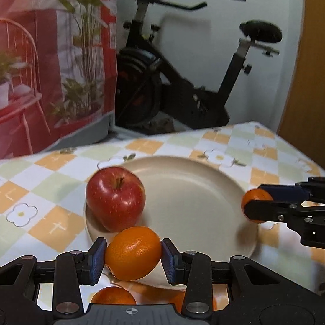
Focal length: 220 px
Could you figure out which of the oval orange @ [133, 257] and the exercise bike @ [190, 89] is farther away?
It would be the exercise bike.

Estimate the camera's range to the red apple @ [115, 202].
Depth: 20.6 centimeters.

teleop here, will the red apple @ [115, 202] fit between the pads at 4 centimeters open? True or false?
False.

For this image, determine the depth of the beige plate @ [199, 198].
Estimated at 27.8 centimeters.

